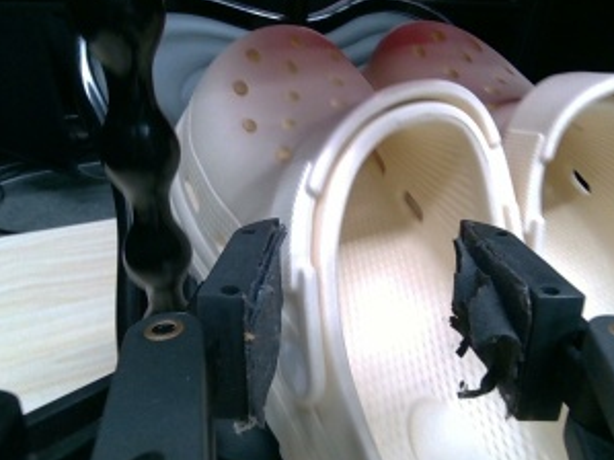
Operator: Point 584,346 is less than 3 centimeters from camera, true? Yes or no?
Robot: No
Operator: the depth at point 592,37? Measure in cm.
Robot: Estimated at 109 centimeters.
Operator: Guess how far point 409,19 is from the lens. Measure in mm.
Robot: 356 millimeters from the camera.
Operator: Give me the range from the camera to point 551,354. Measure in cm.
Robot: About 7 centimeters from the camera.
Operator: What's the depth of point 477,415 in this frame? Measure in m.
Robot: About 0.15 meters.
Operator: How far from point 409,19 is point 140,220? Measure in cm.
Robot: Estimated: 33 centimeters.
